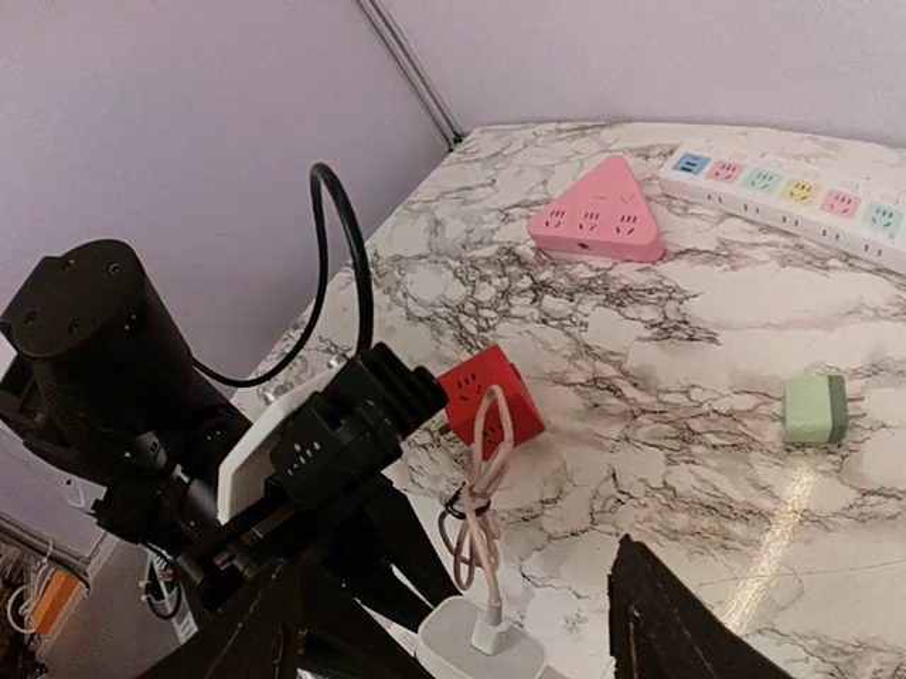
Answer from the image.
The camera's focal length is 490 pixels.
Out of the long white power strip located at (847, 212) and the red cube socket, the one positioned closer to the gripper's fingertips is the red cube socket.
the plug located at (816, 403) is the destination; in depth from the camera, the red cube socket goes closer
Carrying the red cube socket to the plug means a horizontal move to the right in the frame.
